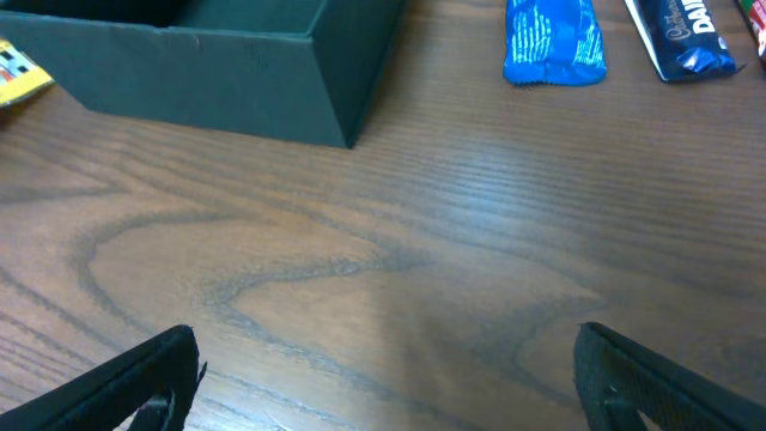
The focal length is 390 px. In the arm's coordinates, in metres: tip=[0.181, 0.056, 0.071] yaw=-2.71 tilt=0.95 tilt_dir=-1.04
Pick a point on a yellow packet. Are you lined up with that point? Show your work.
Yellow packet: pixel (25, 78)
Going straight down, the gripper lands at: (406, 390)
Error right in the image: about -0.285 m
Error up in the image: about 0.218 m
Image right, in the arm's axes = (cos(yaw), sin(yaw)) = (cos(-2.71), sin(-2.71)) = (-0.908, -0.418)
Image up, in the arm's axes = (-sin(yaw), cos(yaw)) = (0.418, -0.908)
Move = error right * image right + error up * image up = -0.285 * (-0.908, -0.418) + 0.218 * (0.418, -0.908) = (0.350, -0.079) m
New position = tip + move = (0.181, 0.056) + (0.350, -0.079) = (0.531, -0.023) m
Distance to move = sqrt(0.350^2 + (-0.079)^2) = 0.359 m
Lined up (within 0.02 m)? 0.359 >= 0.02, so no
